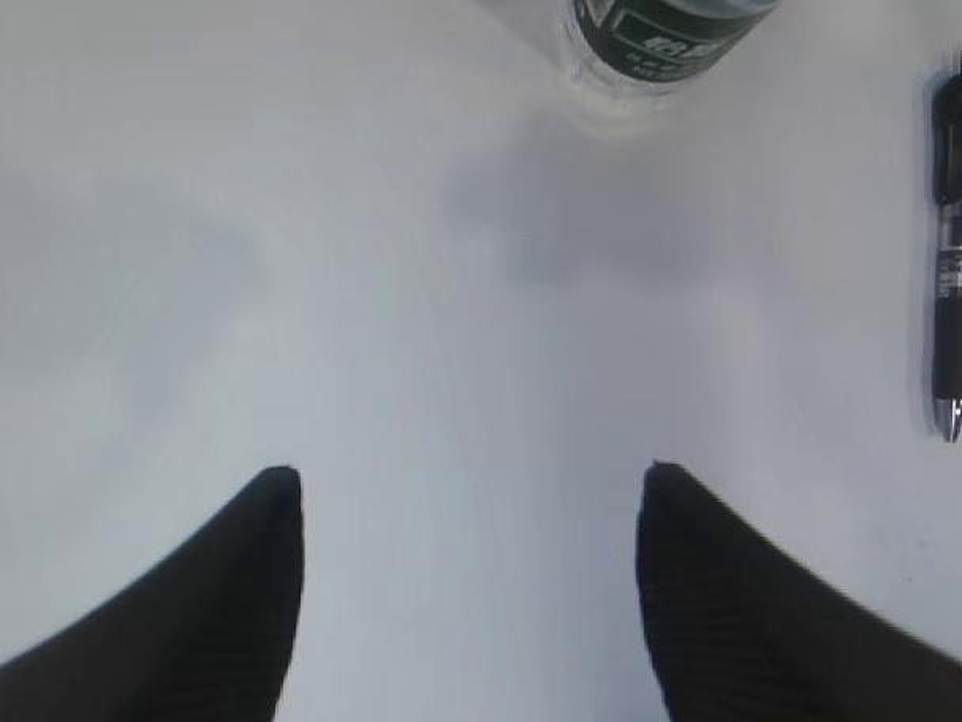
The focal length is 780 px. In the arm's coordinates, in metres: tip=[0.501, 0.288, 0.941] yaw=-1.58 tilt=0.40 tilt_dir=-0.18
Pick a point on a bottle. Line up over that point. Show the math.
Bottle: at (662, 18)
Going straight down, the gripper lands at: (432, 417)
Gap right in the picture ≈ 0.058 m
Gap up in the picture ≈ 0.114 m
Picture right, in the arm's axes = (cos(yaw), sin(yaw)) = (cos(-1.58), sin(-1.58)) = (-0.009, -1.000)
Picture up, in the arm's axes = (-sin(yaw), cos(yaw)) = (1.000, -0.009)
Move = gap right × picture right + gap up × picture up = 0.058 × (-0.009, -1.000) + 0.114 × (1.000, -0.009) = (0.113, -0.059) m
New position = tip + move = (0.501, 0.288) + (0.113, -0.059) = (0.614, 0.229) m
Distance to move = √(0.113² + (-0.059)²) = 0.127 m
Lined up to begin with (within 0.02 m)? 0.127 ≥ 0.02, so no
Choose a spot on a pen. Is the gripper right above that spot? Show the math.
Pen: at (946, 262)
Going straight down, the gripper lands at: (432, 417)
Gap right in the picture ≈ 0.185 m
Gap up in the picture ≈ 0.056 m
Picture right, in the arm's axes = (cos(yaw), sin(yaw)) = (cos(-1.58), sin(-1.58)) = (-0.009, -1.000)
Picture up, in the arm's axes = (-sin(yaw), cos(yaw)) = (1.000, -0.009)
Move = gap right × picture right + gap up × picture up = 0.185 × (-0.009, -1.000) + 0.056 × (1.000, -0.009) = (0.054, -0.186) m
New position = tip + move = (0.501, 0.288) + (0.054, -0.186) = (0.555, 0.102) m
Distance to move = √(0.054² + (-0.186)²) = 0.194 m
Lined up (within 0.02 m)? 0.194 ≥ 0.02, so no
